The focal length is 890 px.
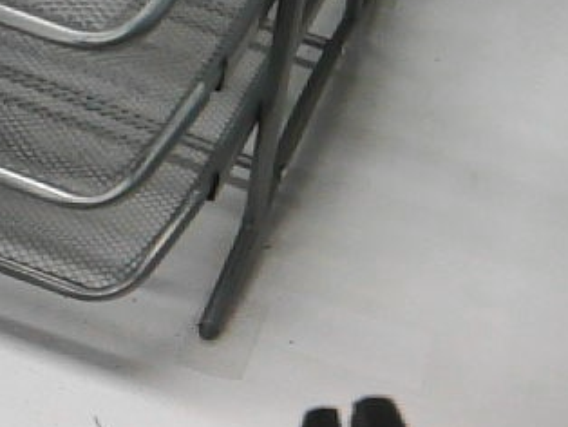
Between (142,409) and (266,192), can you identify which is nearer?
(142,409)

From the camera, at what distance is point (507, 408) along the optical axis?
1.255 feet

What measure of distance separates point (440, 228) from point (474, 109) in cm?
9.2

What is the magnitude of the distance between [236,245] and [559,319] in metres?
0.157

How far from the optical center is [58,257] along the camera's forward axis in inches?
14.56

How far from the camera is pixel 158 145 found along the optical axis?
0.983 ft

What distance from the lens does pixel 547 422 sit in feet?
1.245

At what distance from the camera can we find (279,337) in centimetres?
39.4

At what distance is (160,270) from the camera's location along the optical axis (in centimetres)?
40.9

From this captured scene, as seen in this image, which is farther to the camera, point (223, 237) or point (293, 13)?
point (223, 237)

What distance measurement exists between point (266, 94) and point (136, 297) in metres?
0.108

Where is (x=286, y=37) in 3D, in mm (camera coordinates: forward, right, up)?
(353, 1, 69)

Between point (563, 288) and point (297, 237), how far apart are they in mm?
132

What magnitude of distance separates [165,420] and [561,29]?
34.8 cm

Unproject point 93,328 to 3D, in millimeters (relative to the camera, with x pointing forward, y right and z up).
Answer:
(387, -81, -49)

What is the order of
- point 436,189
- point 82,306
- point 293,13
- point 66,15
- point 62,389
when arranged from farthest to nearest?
1. point 436,189
2. point 82,306
3. point 62,389
4. point 293,13
5. point 66,15

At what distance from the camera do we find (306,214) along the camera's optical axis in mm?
438

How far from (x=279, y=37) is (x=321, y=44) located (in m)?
0.138

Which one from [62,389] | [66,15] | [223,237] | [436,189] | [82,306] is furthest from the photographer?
[436,189]

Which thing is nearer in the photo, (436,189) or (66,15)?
(66,15)

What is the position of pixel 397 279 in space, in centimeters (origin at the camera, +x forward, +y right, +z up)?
(41.9, 5.4, -3.1)

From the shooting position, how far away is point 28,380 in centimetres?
36.9

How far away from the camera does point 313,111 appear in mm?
483
